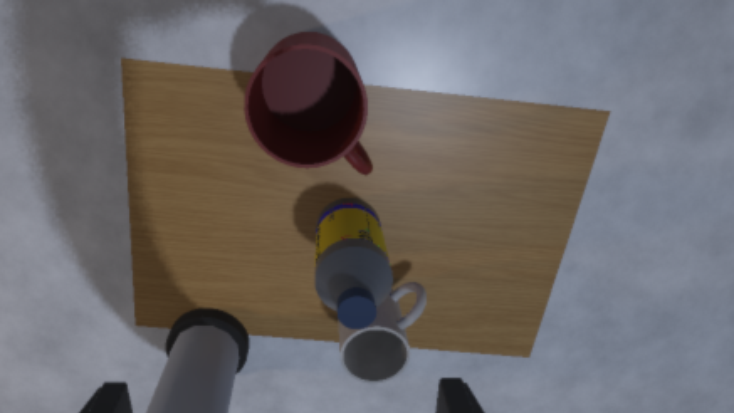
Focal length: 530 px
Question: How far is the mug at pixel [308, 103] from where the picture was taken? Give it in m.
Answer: roughly 0.483 m

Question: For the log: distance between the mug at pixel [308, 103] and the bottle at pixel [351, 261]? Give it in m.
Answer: roughly 0.157 m

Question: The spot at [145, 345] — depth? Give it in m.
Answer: roughly 0.578 m

